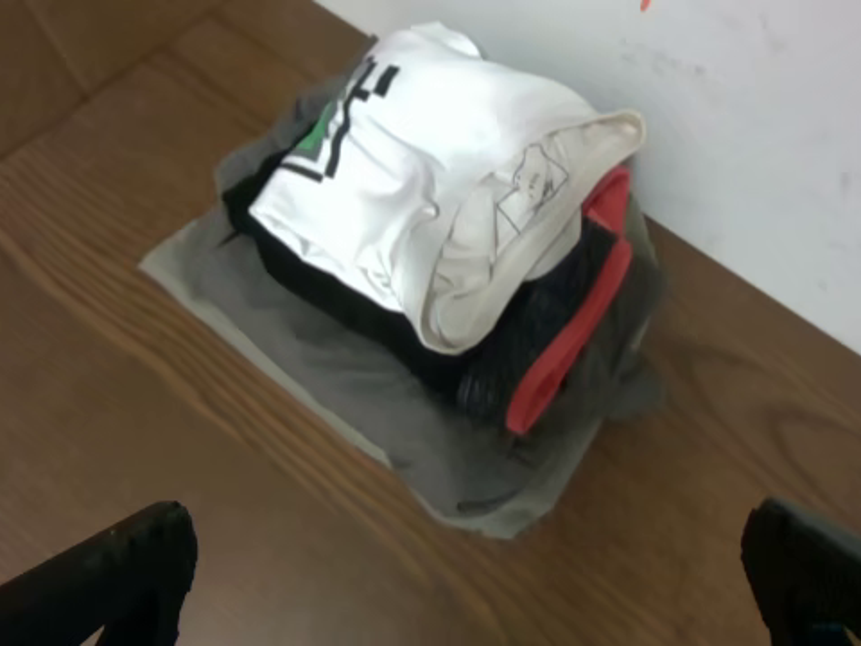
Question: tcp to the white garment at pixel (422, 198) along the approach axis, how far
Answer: The axial distance from the jaws to the white garment at pixel (422, 198) is 11.2 inches.

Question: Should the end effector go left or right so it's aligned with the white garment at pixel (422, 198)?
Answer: Horizontally, the white garment at pixel (422, 198) is offset from the gripper to the left.

